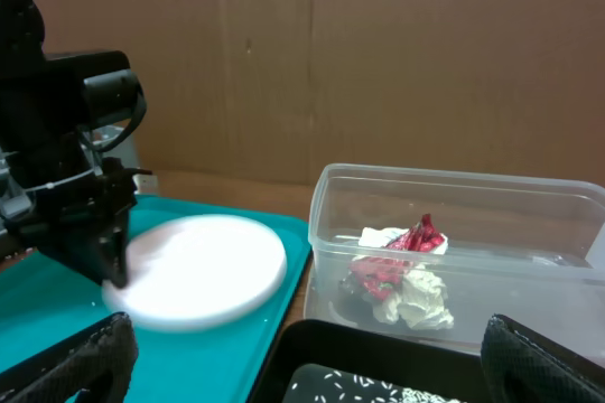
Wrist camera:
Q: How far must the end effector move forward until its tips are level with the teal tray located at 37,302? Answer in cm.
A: 20.7
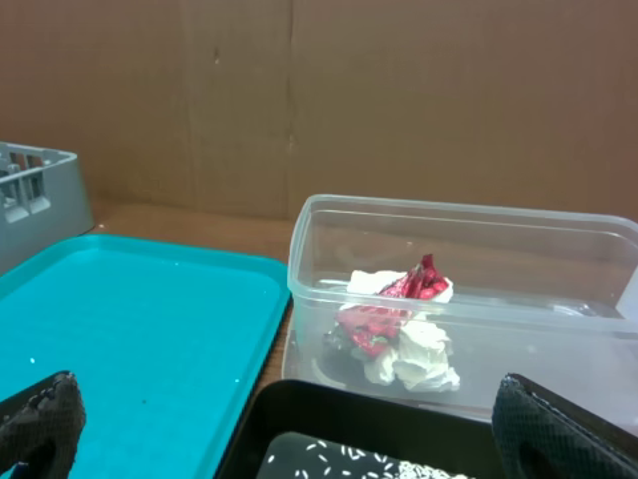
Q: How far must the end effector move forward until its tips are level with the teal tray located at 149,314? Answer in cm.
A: 27.8
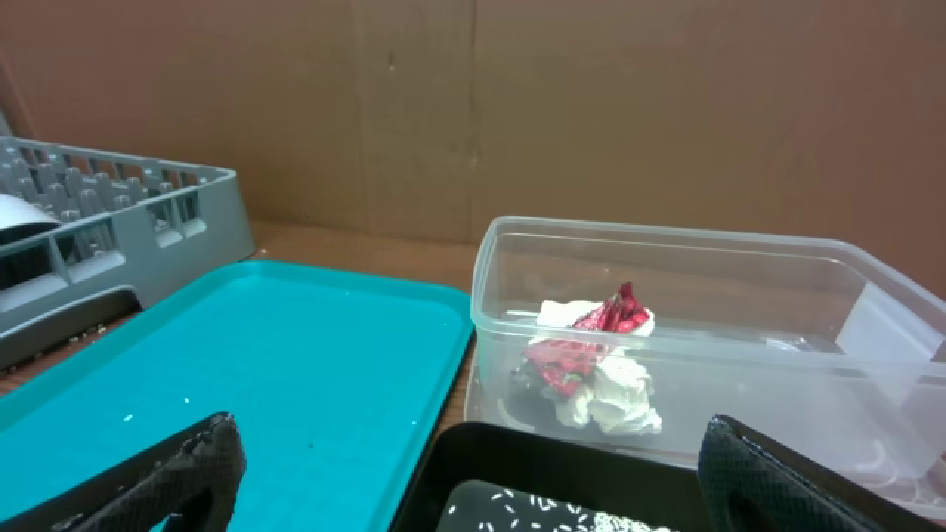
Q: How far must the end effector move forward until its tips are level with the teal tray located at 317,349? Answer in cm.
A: 27.8
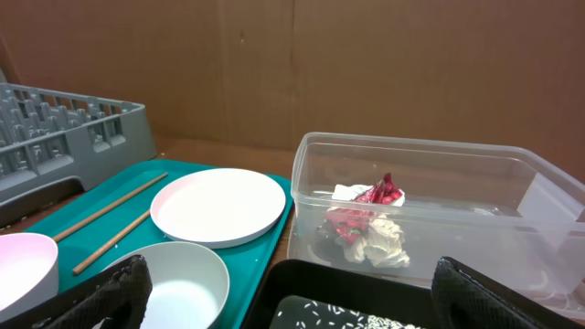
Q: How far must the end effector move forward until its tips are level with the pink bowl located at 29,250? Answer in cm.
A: 15.9
